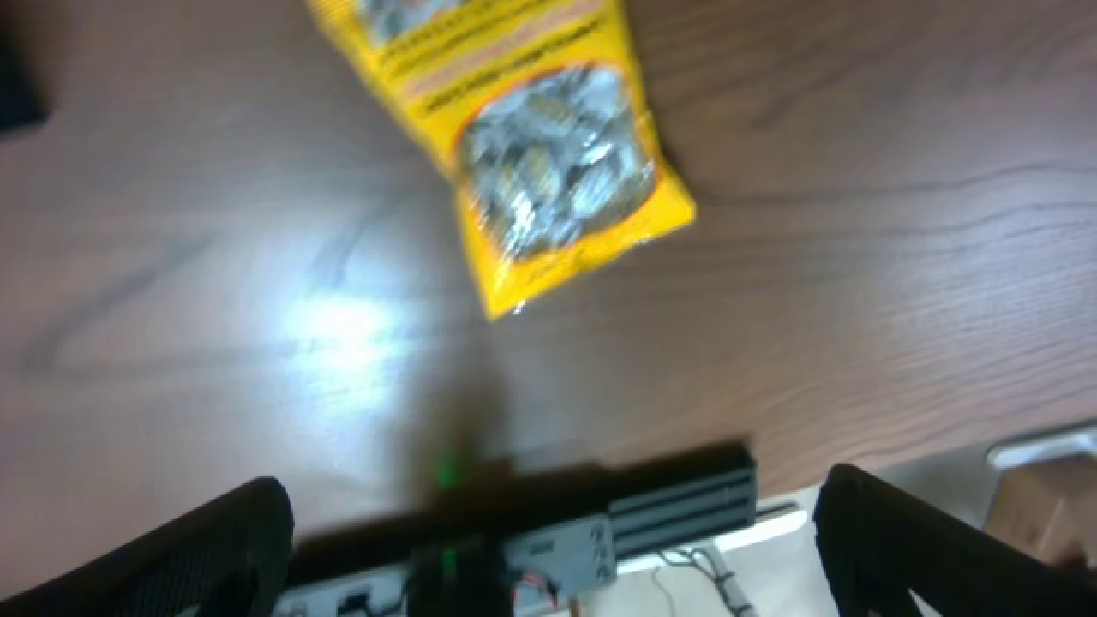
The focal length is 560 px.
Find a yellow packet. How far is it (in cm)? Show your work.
Position in the image: (504, 76)
Endpoints: (426, 147), (630, 46)
Span in the image = √((630 − 426)² + (147 − 46)²) = 228 px
Real span ≈ 9.2 cm
Distance = focal length × real span ÷ span in the image = 560 × 9.2 ÷ 228 = 22.6 cm
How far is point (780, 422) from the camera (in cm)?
36.9
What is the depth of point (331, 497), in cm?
32.3
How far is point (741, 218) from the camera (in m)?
0.295
